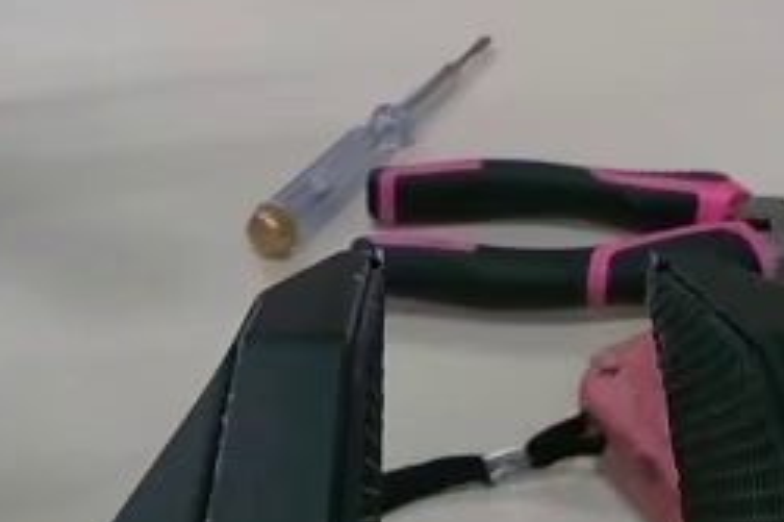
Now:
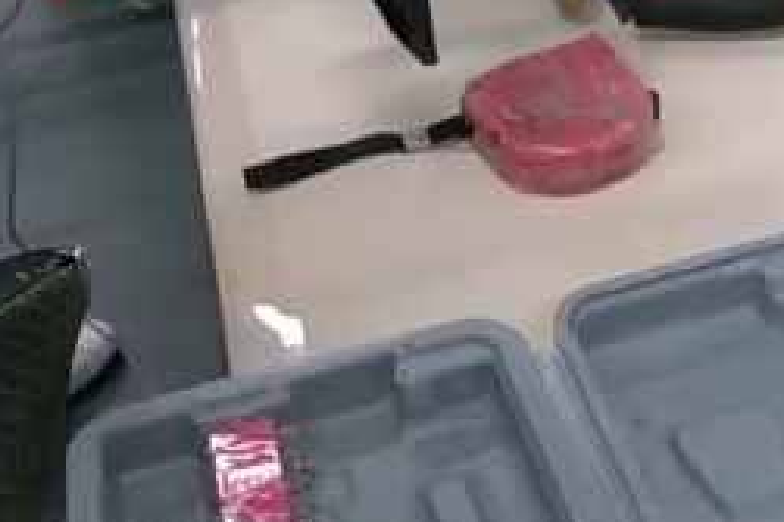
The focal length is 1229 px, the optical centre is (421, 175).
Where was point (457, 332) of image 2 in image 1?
out of view
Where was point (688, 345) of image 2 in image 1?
out of view
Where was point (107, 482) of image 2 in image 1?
out of view
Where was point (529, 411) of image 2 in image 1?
out of view
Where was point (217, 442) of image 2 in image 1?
out of view
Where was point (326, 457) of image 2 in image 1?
out of view
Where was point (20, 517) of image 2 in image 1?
on the gripper
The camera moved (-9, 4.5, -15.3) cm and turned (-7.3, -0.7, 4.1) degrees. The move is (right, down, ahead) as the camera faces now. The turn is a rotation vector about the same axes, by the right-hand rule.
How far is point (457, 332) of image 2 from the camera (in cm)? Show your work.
Match in image 1: out of view, so can't triangulate
Depth ≈ 31.8 cm
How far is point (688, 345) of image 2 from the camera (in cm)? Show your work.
Match in image 1: out of view, so can't triangulate
Depth ≈ 32.6 cm
